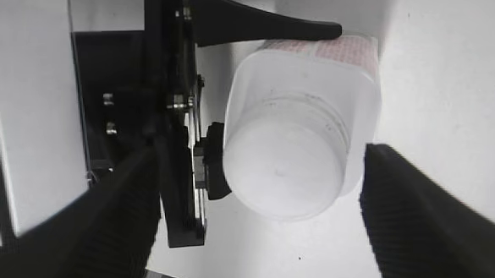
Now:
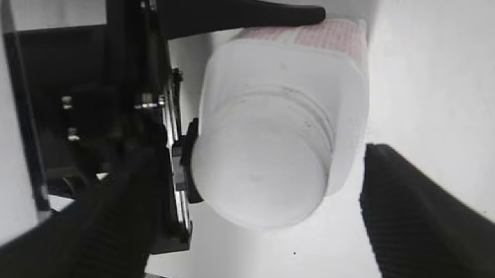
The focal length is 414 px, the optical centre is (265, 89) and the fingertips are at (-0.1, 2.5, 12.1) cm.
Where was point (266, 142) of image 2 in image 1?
[291, 141]
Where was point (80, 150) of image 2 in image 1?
[117, 144]
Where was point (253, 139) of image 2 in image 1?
[279, 137]
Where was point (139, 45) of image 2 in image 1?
[172, 50]
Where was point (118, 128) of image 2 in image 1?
[151, 125]
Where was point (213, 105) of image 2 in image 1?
[241, 107]
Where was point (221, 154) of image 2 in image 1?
[250, 148]
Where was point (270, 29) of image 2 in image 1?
[293, 42]
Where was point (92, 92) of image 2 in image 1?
[132, 91]
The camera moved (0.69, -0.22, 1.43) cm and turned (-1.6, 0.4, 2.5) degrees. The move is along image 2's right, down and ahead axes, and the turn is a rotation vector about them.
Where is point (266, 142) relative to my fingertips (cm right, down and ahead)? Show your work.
In image 1: (291, 141)
Lens distortion: small
Corrected for the turn = (291, 141) rotated by (1.6, -0.4, -2.5) degrees = (290, 128)
Shift in x = 290 − 266 = 24 px
Pixels from centre = 290 − 265 = 25 px
Depth = (focal length × move right − pixels from centre × move ahead) ÷ shift = (414 × 0.69 − 25 × 1.43) ÷ 24 = (285.66 − 35.75) ÷ 24 = 249.91 ÷ 24 = 10.4 cm
Right of the camera = (x − centre x) × depth ÷ focal length = (266 − 265) × 10.4 ÷ 414 = 0.0 cm
Down from the camera = (y − centre y) × depth ÷ focal length = (142 − 89) × 10.4 ÷ 414 = 1.3 cm
From the fingertips = (right, down, depth) − fingertips = (0.0, 1.3, 10.4) − (-0.1, 2.5, 12.1) = (0.1, -1.2, -1.7) cm
Between the fingers? no
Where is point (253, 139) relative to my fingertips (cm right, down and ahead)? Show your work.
In image 1: (279, 137)
Lens distortion: small
Corrected for the turn = (279, 137) rotated by (1.6, -0.4, -2.5) degrees = (278, 125)
Shift in x = 278 − 253 = 25 px
Pixels from centre = 278 − 265 = 13 px
Depth = (focal length × move right − pixels from centre × move ahead) ÷ shift = (414 × 0.69 − 13 × 1.43) ÷ 25 = (285.66 − 18.59) ÷ 25 = 267.07 ÷ 25 = 10.7 cm
Right of the camera = (x − centre x) × depth ÷ focal length = (253 − 265) × 10.7 ÷ 414 = -0.3 cm
Down from the camera = (y − centre y) × depth ÷ focal length = (139 − 89) × 10.7 ÷ 414 = 1.3 cm
From the fingertips = (right, down, depth) − fingertips = (-0.3, 1.3, 10.7) − (-0.1, 2.5, 12.1) = (-0.2, -1.2, -1.4) cm
Between the fingers? maybe
